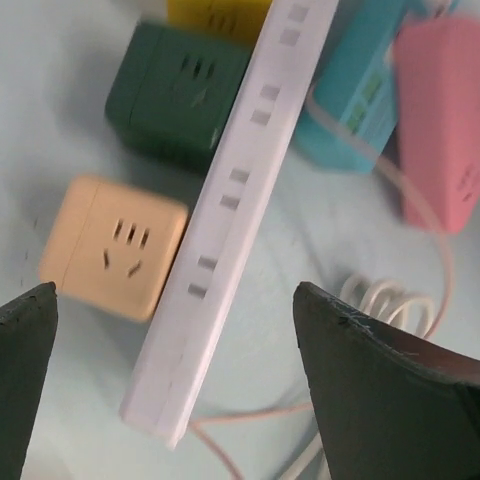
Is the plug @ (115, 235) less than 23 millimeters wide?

No

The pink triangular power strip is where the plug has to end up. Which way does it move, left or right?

Right

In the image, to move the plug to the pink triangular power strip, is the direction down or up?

Up

